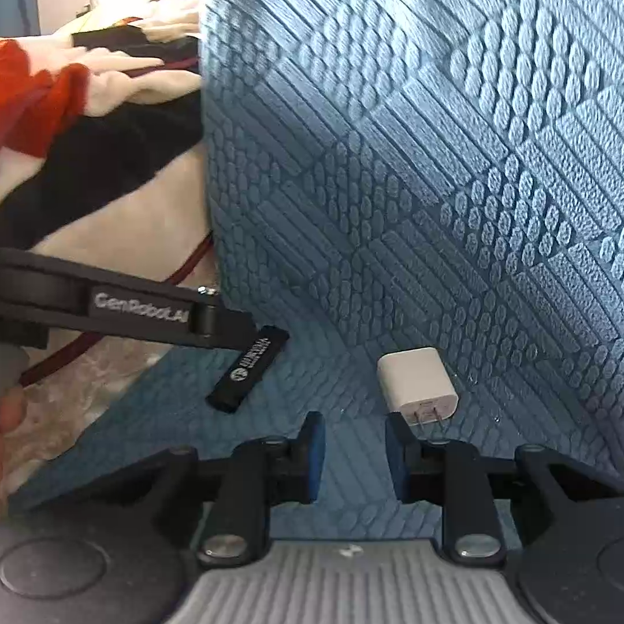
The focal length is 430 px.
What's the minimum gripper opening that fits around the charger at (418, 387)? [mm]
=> Best guess: 44 mm.
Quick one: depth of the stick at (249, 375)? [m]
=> That's 0.297 m.
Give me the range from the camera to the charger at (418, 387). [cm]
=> About 26.7 cm.
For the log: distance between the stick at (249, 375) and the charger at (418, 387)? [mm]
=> My estimate is 119 mm.
